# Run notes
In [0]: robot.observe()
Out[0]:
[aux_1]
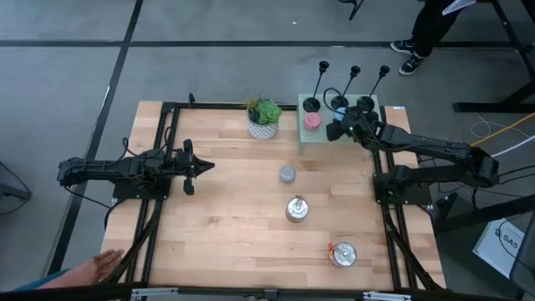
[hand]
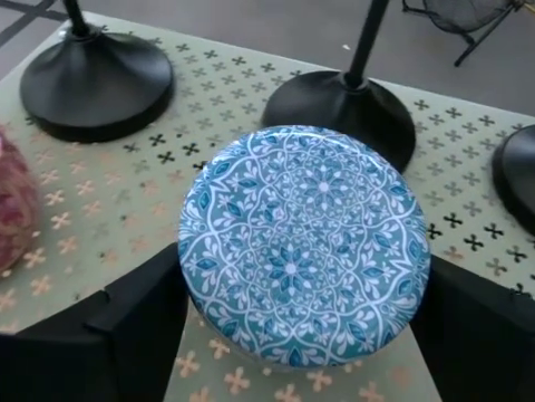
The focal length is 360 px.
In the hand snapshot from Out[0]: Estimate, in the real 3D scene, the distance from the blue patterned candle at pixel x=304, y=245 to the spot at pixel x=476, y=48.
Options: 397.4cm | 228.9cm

228.9cm

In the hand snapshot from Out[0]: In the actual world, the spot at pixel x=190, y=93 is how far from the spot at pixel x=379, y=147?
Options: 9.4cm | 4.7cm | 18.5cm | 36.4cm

9.4cm

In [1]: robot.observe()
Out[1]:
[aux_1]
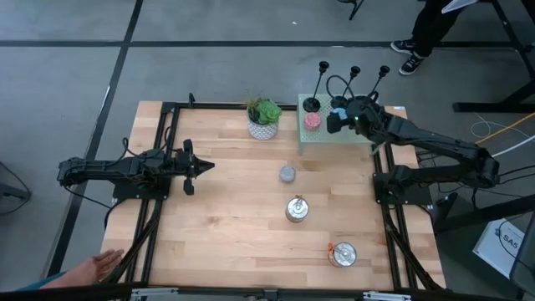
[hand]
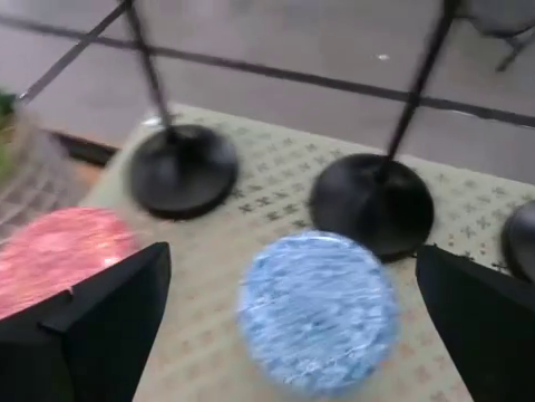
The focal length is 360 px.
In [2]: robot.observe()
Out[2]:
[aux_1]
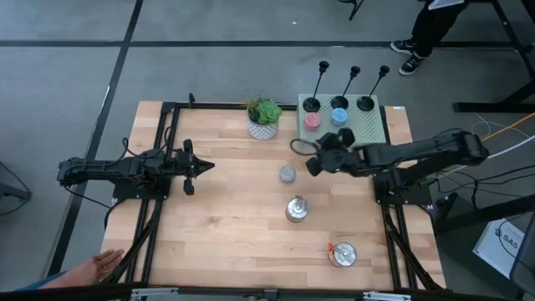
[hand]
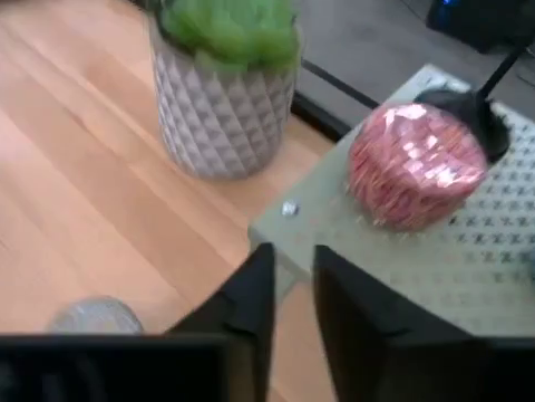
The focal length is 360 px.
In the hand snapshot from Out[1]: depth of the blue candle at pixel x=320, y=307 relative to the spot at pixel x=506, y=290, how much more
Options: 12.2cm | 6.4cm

6.4cm

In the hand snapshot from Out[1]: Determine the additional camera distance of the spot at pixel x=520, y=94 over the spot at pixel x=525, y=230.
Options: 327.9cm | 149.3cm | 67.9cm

149.3cm

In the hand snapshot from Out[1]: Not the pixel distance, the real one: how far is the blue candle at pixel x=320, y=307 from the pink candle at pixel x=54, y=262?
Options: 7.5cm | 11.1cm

11.1cm

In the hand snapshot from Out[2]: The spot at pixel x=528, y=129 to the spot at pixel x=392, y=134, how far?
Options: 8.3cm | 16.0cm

16.0cm

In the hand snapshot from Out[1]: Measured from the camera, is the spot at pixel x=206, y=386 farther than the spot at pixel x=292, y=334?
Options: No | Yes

Yes

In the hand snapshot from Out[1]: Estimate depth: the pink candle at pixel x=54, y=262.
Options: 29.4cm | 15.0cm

15.0cm

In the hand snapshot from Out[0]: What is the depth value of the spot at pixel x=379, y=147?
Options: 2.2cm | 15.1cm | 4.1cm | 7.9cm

15.1cm

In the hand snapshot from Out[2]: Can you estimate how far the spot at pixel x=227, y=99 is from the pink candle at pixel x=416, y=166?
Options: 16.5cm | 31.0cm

16.5cm

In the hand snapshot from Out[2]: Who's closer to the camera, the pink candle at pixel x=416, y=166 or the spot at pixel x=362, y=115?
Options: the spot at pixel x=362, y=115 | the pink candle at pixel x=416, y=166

the pink candle at pixel x=416, y=166

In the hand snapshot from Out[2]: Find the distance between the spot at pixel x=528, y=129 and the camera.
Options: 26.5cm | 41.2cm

26.5cm

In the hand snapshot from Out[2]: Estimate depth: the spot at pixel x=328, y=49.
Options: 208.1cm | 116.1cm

208.1cm

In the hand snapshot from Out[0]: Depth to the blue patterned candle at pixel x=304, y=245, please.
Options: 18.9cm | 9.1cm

9.1cm

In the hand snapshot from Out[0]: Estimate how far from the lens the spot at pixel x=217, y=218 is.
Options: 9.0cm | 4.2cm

9.0cm

